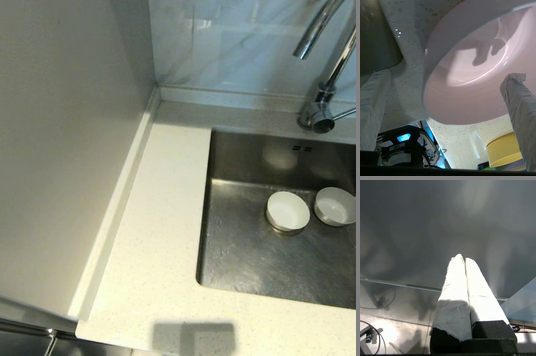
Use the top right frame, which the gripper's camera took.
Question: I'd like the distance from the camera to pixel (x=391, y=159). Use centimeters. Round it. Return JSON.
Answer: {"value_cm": 35}

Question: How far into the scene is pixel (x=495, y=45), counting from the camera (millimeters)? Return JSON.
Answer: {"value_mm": 160}

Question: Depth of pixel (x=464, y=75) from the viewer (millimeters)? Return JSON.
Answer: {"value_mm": 177}

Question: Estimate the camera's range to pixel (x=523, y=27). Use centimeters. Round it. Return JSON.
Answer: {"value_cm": 15}

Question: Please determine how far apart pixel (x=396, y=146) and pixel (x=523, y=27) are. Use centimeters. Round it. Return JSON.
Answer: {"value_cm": 35}

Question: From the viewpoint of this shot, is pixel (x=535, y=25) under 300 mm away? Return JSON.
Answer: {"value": true}

